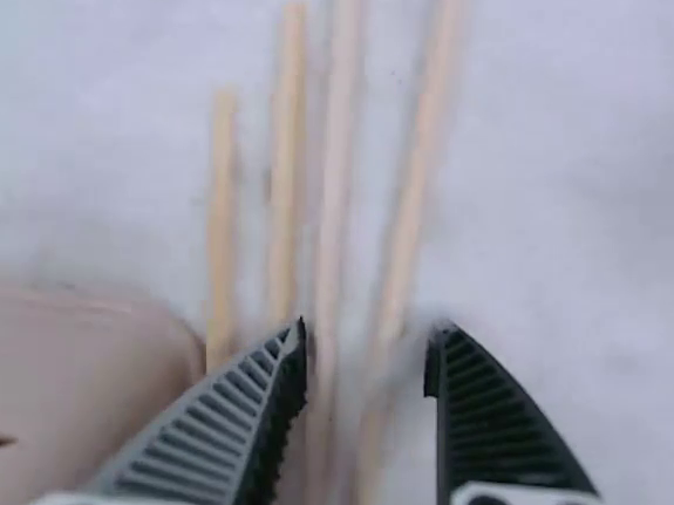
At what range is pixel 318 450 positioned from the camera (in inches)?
6.03

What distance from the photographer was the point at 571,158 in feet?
0.411

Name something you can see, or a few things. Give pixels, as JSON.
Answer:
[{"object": "beige wall", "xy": [69, 373]}]

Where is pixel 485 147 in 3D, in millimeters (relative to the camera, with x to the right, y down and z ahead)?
(35, -25, 125)

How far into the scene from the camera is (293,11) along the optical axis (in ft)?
0.382

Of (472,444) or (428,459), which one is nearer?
(472,444)

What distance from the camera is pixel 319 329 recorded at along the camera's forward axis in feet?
0.468

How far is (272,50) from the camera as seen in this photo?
12.0 centimetres

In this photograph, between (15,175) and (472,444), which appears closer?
(472,444)

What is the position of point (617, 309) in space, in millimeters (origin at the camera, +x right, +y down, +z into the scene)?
(71, 15, 138)

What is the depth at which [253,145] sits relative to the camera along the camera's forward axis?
12.8 centimetres

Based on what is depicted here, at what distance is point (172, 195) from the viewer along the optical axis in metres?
0.134

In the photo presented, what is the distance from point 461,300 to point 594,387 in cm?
4.4

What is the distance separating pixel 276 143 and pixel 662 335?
110mm

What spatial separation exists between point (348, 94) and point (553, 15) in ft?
0.153

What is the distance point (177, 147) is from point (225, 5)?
0.113ft

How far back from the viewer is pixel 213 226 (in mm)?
136
